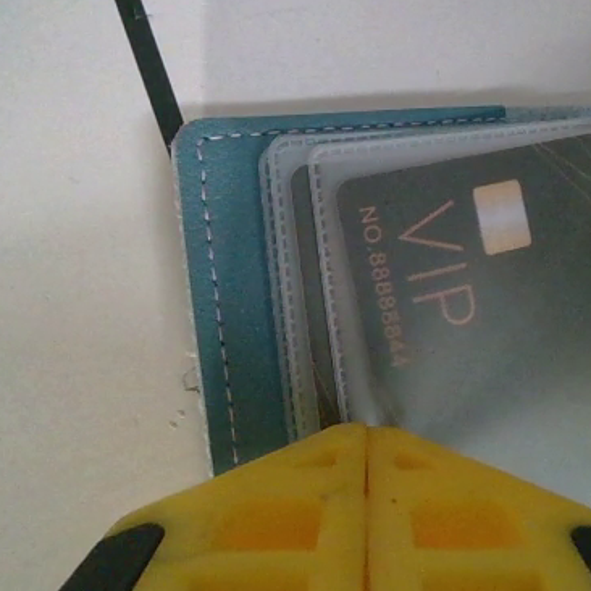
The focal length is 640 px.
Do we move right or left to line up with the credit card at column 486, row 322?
right
